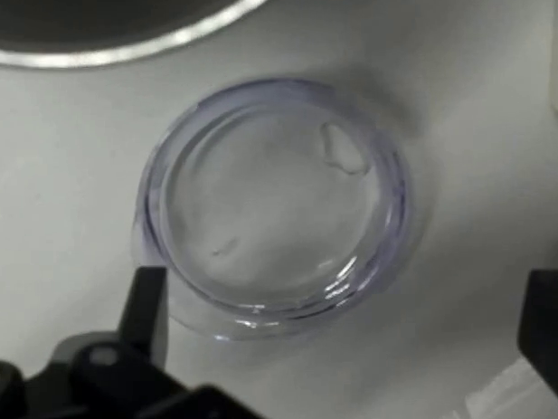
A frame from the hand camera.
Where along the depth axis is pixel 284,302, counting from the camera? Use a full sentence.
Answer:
The camera is separated from pixel 284,302 by 0.213 m.
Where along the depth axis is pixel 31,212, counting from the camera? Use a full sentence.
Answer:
The camera is separated from pixel 31,212 by 0.191 m.
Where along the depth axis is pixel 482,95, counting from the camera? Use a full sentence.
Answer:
The camera is separated from pixel 482,95 by 0.197 m.
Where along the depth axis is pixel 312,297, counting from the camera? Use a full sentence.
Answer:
The camera is separated from pixel 312,297 by 0.214 m.
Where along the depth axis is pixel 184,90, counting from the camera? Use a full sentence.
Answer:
The camera is separated from pixel 184,90 by 0.183 m.
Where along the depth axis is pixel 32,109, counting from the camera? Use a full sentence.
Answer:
The camera is separated from pixel 32,109 by 0.179 m.
